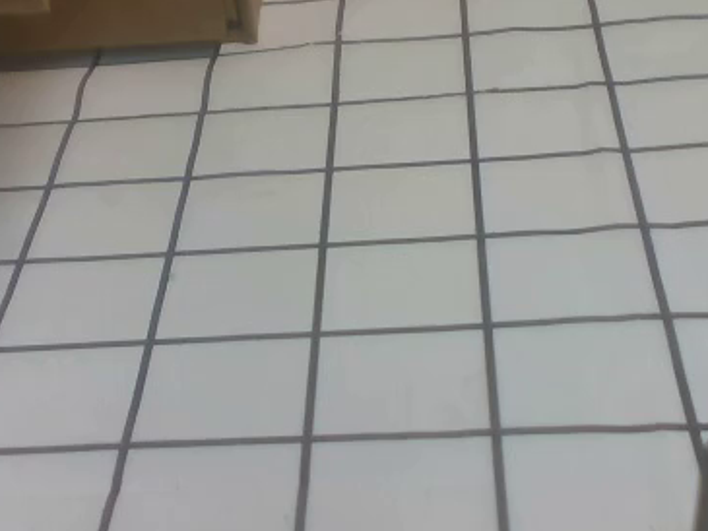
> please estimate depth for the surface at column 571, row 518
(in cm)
27.3 cm
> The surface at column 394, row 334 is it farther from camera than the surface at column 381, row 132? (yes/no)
no
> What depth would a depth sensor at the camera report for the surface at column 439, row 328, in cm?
32.7 cm
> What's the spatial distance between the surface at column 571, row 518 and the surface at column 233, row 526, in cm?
8.0 cm
